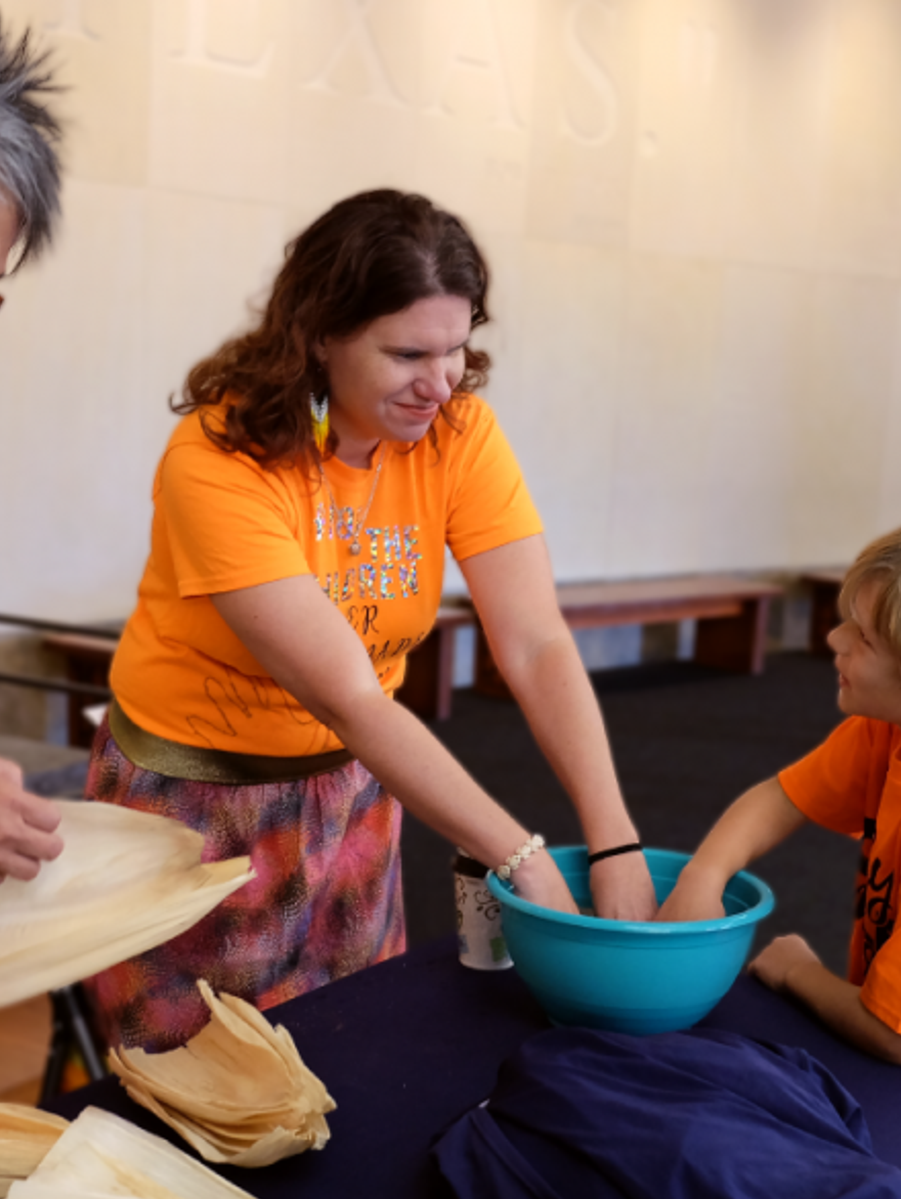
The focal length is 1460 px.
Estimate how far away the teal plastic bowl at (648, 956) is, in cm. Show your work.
Edge pixels: (488, 892), (775, 900)
Real size: about 24.8 cm
Apparent size = sqrt((775 - 488)^2 + (900 - 892)^2) = 287 px
Depth = focal length * real size / apparent size = 1460 * 24.8 / 287 = 126.2 cm
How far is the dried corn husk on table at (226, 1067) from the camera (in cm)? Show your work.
Edge pixels: (197, 984), (324, 1145)
Real size: about 16.0 cm
Apparent size = sqrt((324 - 197)^2 + (1145 - 984)^2) = 205 px
Depth = focal length * real size / apparent size = 1460 * 16.0 / 205 = 114.0 cm
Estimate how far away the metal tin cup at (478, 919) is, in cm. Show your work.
Edge pixels: (462, 852), (488, 971)
Real size: about 12.4 cm
Apparent size = sqrt((488 - 462)^2 + (971 - 852)^2) = 122 px
Depth = focal length * real size / apparent size = 1460 * 12.4 / 122 = 148.4 cm
